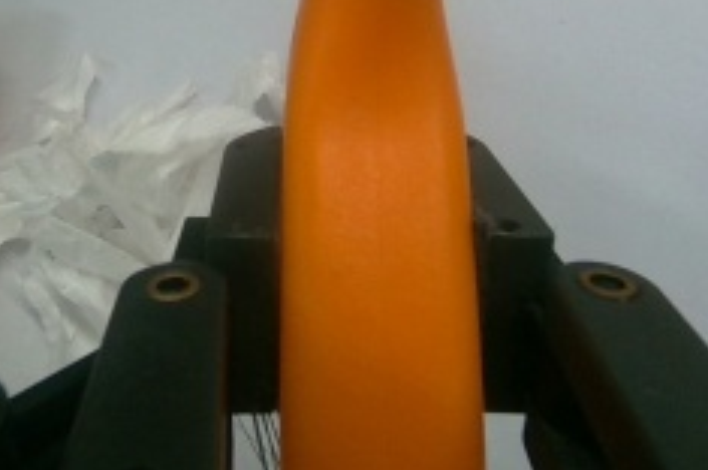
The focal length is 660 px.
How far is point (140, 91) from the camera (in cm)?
29.9
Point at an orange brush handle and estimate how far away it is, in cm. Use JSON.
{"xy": [384, 381], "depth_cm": 6.9}
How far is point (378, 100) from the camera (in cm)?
8.3
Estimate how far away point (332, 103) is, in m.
0.08
